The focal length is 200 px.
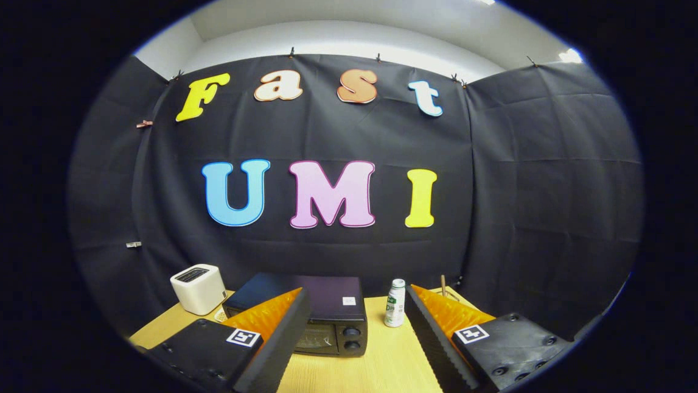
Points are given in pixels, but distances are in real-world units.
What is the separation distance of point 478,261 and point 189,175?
159.6cm

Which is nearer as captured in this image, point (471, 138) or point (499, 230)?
point (499, 230)

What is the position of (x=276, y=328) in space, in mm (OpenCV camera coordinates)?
(-40, 79, 78)

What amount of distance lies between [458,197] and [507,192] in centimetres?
28.9

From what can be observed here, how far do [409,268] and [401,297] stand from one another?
43.9 cm

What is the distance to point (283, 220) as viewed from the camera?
80.4cm

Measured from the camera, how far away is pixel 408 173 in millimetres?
919

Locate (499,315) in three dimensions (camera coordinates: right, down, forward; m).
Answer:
(0.822, 0.736, 0.653)

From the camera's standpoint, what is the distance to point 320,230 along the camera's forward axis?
0.83 m

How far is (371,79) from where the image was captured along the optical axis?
0.94 meters

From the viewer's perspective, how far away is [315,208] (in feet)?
2.72

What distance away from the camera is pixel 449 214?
95.0cm

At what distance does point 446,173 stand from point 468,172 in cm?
18.1

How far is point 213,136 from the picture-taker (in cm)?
75.4

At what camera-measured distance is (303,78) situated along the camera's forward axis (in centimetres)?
84.5

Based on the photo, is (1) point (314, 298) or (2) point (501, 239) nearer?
(1) point (314, 298)

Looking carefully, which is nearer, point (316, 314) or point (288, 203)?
point (316, 314)

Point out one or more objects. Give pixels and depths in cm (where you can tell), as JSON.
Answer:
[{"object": "wooden table", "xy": [366, 375]}, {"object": "thin stick", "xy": [443, 284], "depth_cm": 54.9}, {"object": "black toaster oven", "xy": [323, 311], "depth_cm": 34.5}, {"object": "green label", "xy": [395, 303], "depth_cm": 48.0}, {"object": "small white toaster", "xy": [199, 289]}]
